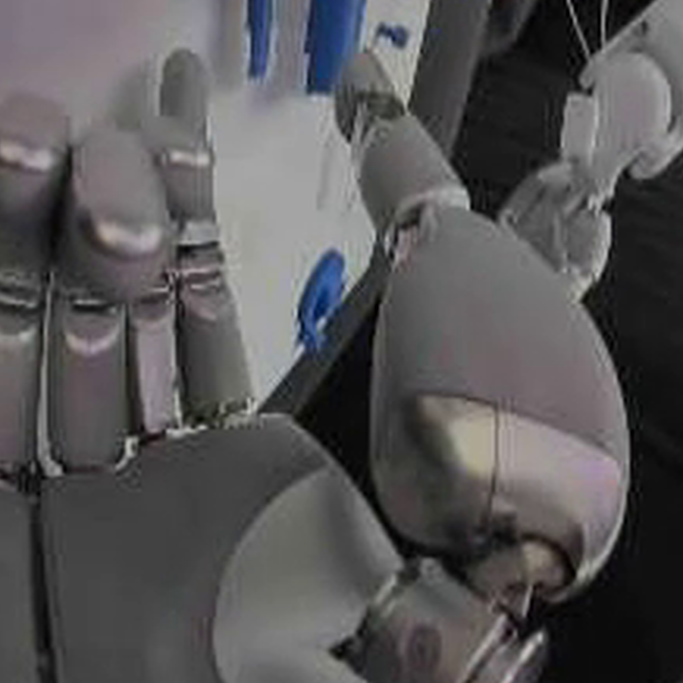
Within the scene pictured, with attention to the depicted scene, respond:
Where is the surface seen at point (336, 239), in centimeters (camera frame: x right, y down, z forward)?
(-0.4, -6.9, 35.9)

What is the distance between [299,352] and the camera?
412 millimetres

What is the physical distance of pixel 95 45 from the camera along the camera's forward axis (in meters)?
0.092

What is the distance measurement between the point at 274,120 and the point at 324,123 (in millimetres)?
56

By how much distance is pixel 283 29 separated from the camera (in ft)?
0.532

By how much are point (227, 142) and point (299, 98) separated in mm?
56

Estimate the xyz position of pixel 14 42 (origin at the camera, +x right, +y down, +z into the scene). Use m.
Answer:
(-0.080, -0.055, 0.070)

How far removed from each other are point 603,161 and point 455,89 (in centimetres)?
30.8

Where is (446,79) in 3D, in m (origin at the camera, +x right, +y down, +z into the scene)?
(0.146, -0.260, 0.498)

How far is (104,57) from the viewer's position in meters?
0.096

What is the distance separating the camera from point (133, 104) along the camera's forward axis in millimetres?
114

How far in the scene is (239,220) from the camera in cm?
20.8

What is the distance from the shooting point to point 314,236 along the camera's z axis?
0.312m

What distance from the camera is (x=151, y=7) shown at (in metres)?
0.101

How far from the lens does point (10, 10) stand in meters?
0.065
